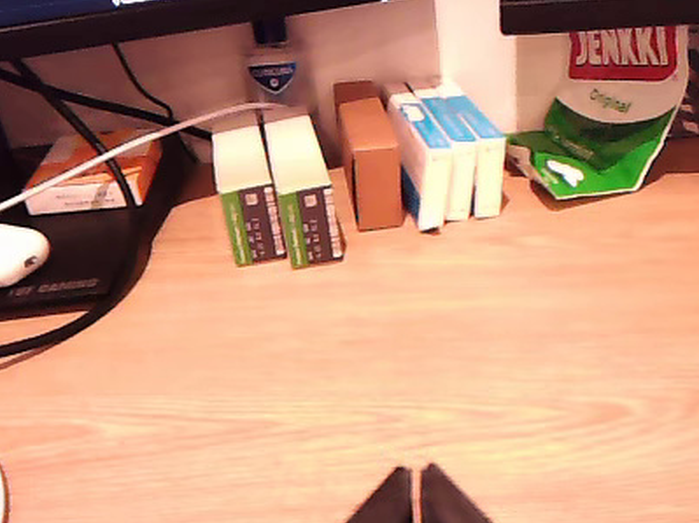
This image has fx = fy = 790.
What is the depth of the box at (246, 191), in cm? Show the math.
Physical size ≈ 3.0 cm
Edges: (220, 198), (272, 185)
Size in the image = sqrt((272 - 220)^2 + (198 - 185)^2) = 54 px
Distance from the camera = focal length * physical size / size in the image = 790 * 3.0 / 54 = 43.9 cm
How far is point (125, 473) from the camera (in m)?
0.33
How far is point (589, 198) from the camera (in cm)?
51.8
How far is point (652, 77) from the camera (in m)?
0.51
